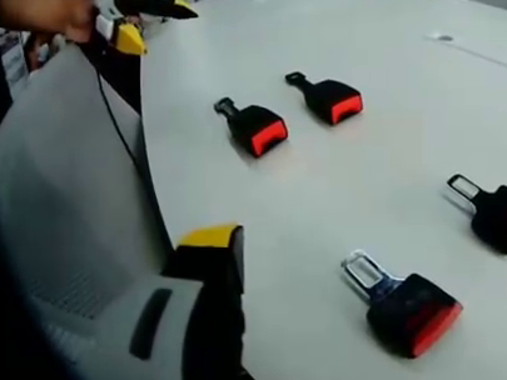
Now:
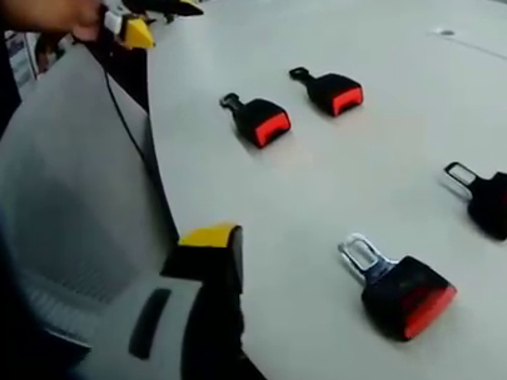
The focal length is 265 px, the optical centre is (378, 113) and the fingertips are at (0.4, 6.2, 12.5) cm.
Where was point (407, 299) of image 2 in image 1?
[414, 317]
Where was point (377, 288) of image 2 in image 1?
[383, 306]
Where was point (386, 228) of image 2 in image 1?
[389, 241]
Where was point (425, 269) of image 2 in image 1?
[431, 287]
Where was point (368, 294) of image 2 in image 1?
[374, 312]
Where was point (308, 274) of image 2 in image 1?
[310, 290]
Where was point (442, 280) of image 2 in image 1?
[449, 298]
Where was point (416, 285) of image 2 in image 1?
[422, 303]
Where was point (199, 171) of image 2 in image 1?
[193, 178]
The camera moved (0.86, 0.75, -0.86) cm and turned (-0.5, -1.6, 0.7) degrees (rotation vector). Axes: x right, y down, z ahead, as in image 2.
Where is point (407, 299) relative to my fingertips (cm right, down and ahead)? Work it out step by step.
Same point in image 1: (414, 317)
Lens distortion: too large to triangulate
Depth by eye ≈ 13.0 cm
Right of the camera ≈ 1.7 cm
Down from the camera ≈ 11.2 cm
Offset = (right, down, depth) − fingertips = (1.7, 11.2, 13.0) − (0.4, 6.2, 12.5) = (1.3, 5.0, 0.5) cm
Between the fingers? no
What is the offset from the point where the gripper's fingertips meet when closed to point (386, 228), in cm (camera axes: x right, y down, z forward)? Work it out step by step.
Same point in image 1: (389, 241)
Lens distortion: too large to triangulate
Depth by eye ≈ 20.4 cm
Right of the camera ≈ 0.6 cm
Down from the camera ≈ 9.4 cm
Offset = (right, down, depth) − fingertips = (0.6, 9.4, 20.4) − (0.4, 6.2, 12.5) = (0.2, 3.2, 7.9) cm
Between the fingers? no
